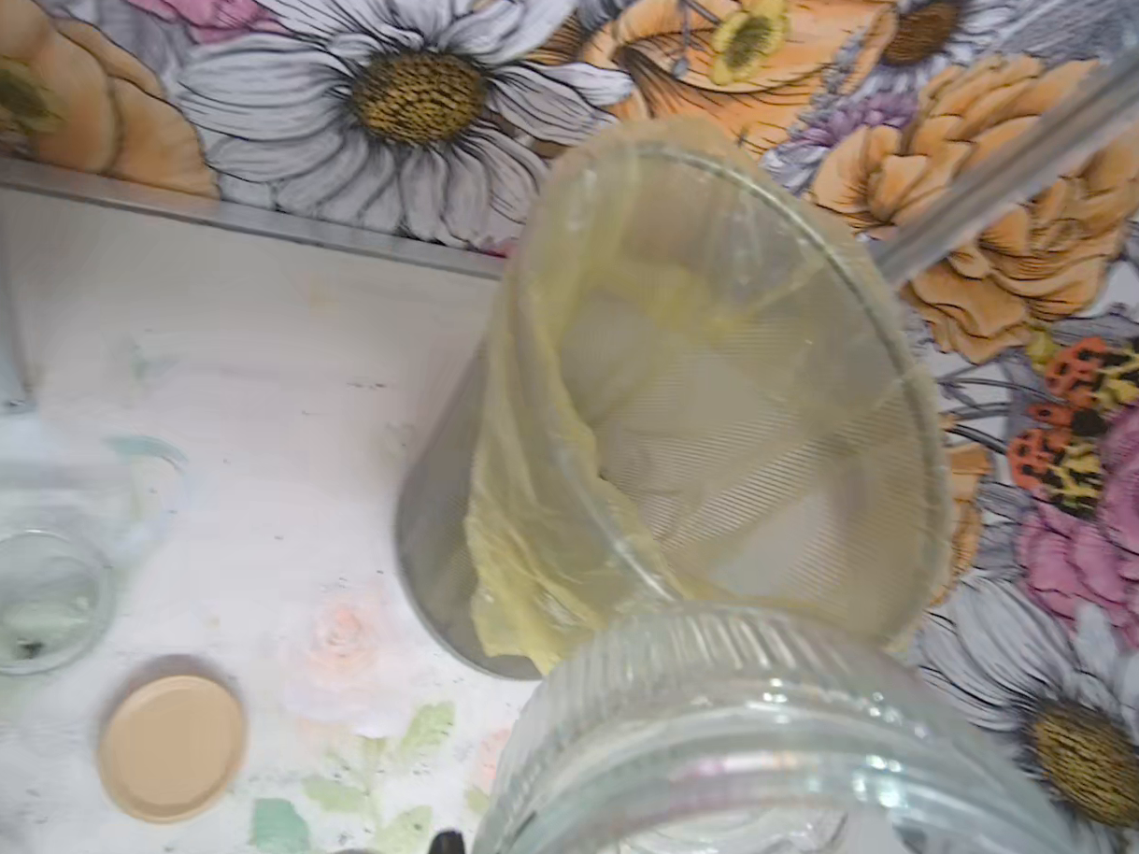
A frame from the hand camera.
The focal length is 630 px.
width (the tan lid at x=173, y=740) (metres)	0.08
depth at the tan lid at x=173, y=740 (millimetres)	384
